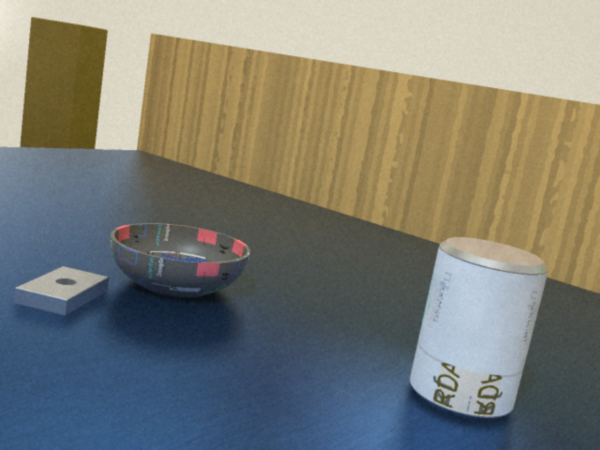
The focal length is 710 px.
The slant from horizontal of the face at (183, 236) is 79°.
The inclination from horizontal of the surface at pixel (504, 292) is 90°.
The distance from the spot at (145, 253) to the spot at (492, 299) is 280 millimetres.
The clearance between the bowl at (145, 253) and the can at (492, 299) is 174 millimetres.
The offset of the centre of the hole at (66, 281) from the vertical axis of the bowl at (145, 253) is 106 millimetres.
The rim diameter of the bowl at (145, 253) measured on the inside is 118 millimetres.
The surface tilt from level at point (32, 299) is 90°.
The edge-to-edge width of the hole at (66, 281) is 16 millimetres.
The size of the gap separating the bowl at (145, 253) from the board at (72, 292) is 13 millimetres.
